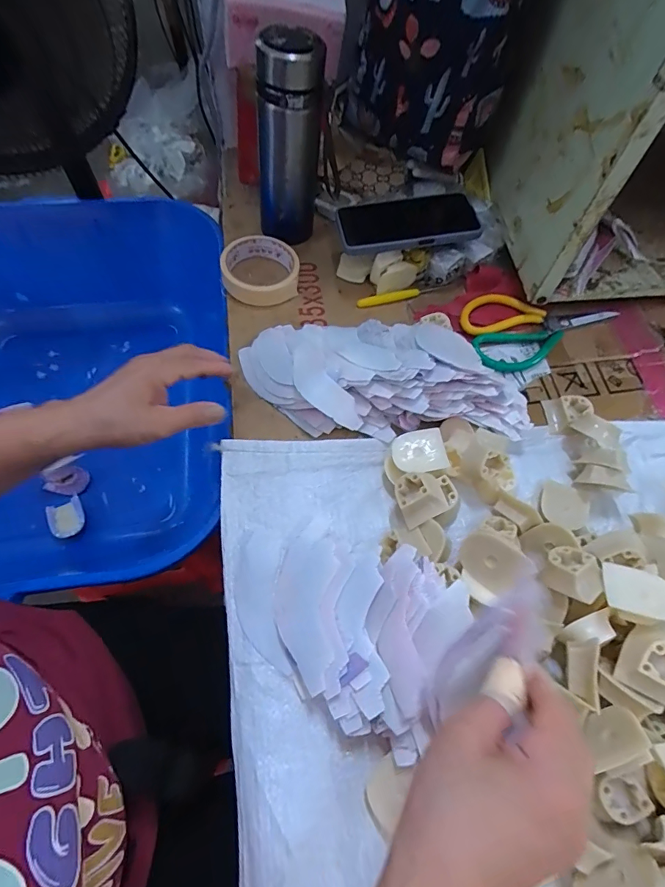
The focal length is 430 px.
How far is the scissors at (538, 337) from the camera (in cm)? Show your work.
Edge pixels: (478, 296), (615, 317)
Physical span across the view ≈ 16.6 cm
Apparent span = √((615 - 478)² + (317 - 296)²) = 139 px
Distance = focal length · physical span / apparent span = 430 · 16.6 / 139 = 51.4 cm
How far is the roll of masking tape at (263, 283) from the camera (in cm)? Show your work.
Edge pixels: (220, 269), (299, 269)
Physical span across the view ≈ 9.6 cm
Apparent span = 299 - 220 = 79 px
Distance = focal length · physical span / apparent span = 430 · 9.6 / 79 = 52.3 cm
